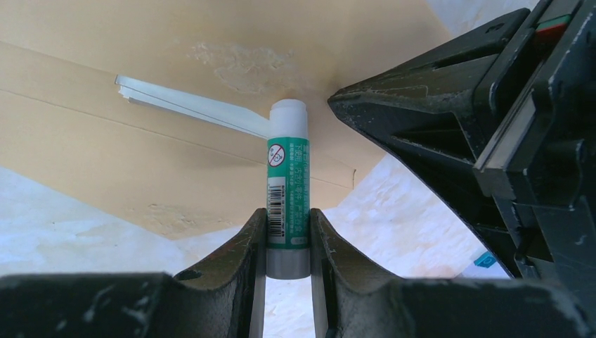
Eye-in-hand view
the point at <501, 51> distance from viewpoint (centimetres) = 8
sensor-to-point at <38, 34> distance (centimetres) = 9
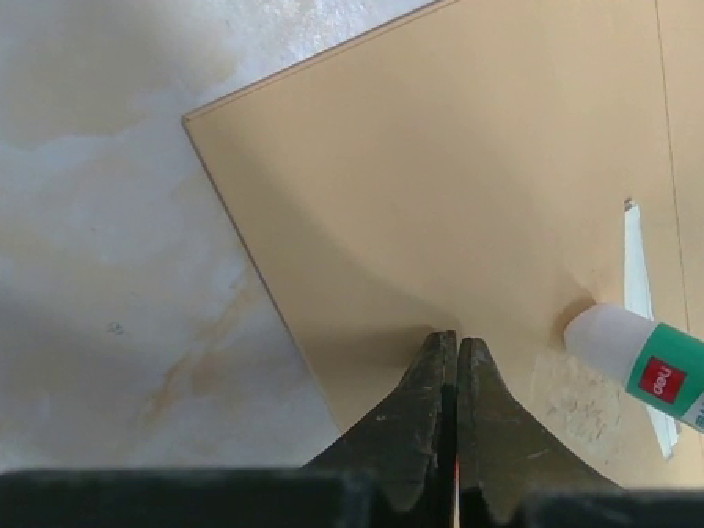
the point at <693, 60> distance from viewpoint (centimetres) = 16
sensor-to-point at <291, 8> distance (centimetres) = 11
